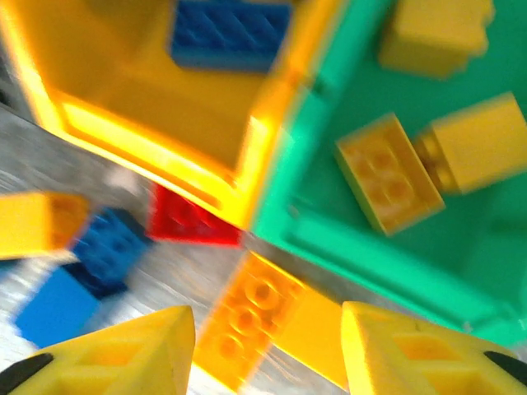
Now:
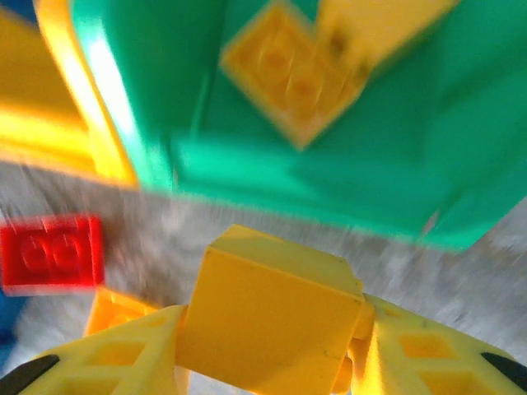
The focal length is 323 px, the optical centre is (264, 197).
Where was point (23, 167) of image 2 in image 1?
hidden
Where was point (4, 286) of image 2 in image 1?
[152, 236]
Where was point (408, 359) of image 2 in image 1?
on the gripper
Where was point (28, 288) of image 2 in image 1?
[171, 239]
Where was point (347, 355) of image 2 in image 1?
moved
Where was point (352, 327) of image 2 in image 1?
moved
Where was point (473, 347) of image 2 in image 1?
on the gripper
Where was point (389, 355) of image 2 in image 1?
on the gripper
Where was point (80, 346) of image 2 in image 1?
on the gripper
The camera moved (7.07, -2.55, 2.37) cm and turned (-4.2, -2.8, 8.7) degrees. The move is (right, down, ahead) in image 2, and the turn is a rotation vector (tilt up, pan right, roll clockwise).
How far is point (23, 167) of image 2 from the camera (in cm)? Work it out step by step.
Match in image 1: hidden, so can't triangulate
Depth ≈ 16.9 cm
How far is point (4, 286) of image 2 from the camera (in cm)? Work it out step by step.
Match in image 1: (152, 236)
Lens distortion: small
Corrected for the turn = (152, 236) rotated by (4.2, 2.8, -8.7) degrees = (175, 227)
Shift in x = 175 − 4 = 171 px
Pixels from centre = 175 − 264 = -89 px
Depth = (focal length × move right − pixels from centre × move ahead) / shift = (323 × 7.07 − (-89) × 2.37) / 171 = (2283.61 − (-210.93)) / 171 = 2494.54 / 171 = 14.6 cm
